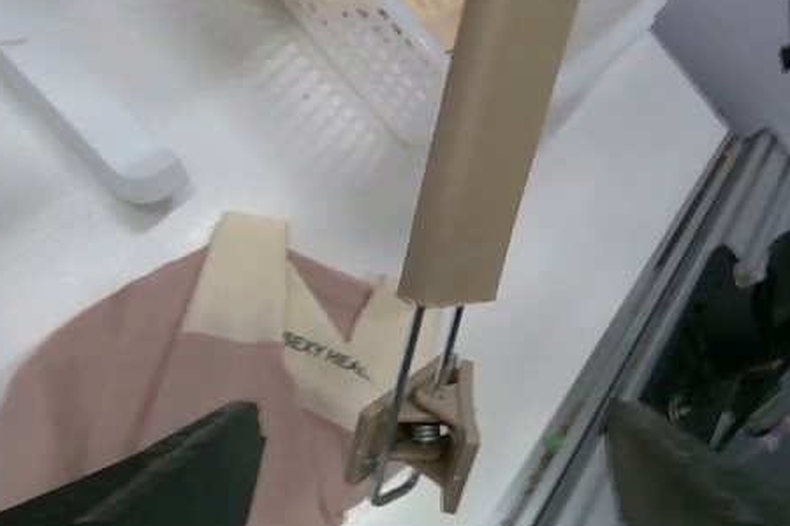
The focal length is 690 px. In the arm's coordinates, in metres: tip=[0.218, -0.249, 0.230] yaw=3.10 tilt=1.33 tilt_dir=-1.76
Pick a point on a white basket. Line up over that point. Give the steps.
White basket: pixel (380, 46)
Spot straight below the gripper: (370, 443)
Offset right in the image ≈ 0.043 m
Offset up in the image ≈ 0.257 m
Image right, in the arm's axes = (cos(yaw), sin(yaw)) = (cos(3.10), sin(3.10)) = (-0.999, 0.042)
Image up, in the arm's axes = (-sin(yaw), cos(yaw)) = (-0.042, -0.999)
Move = offset right * image right + offset up * image up = 0.043 * (-0.999, 0.042) + 0.257 * (-0.042, -0.999) = (-0.054, -0.255) m
Target = tip + move = (0.218, -0.249) + (-0.054, -0.255) = (0.164, -0.504) m
Distance to move = sqrt((-0.054)^2 + (-0.255)^2) = 0.261 m
Already lined up (within 0.02 m)? 0.261 >= 0.02, so no
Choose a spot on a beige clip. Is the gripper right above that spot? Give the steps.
Beige clip: pixel (437, 428)
Spot straight below the gripper: (370, 443)
Offset right in the image ≈ 0.015 m
Offset up in the image ≈ 0.005 m
Image right, in the arm's axes = (cos(yaw), sin(yaw)) = (cos(3.10), sin(3.10)) = (-0.999, 0.042)
Image up, in the arm's axes = (-sin(yaw), cos(yaw)) = (-0.042, -0.999)
Move = offset right * image right + offset up * image up = 0.015 * (-0.999, 0.042) + 0.005 * (-0.042, -0.999) = (-0.015, -0.004) m
Target = tip + move = (0.218, -0.249) + (-0.015, -0.004) = (0.203, -0.253) m
Distance to move = sqrt((-0.015)^2 + (-0.004)^2) = 0.016 m
Lined up (within 0.02 m)? 0.016 < 0.02, so yes
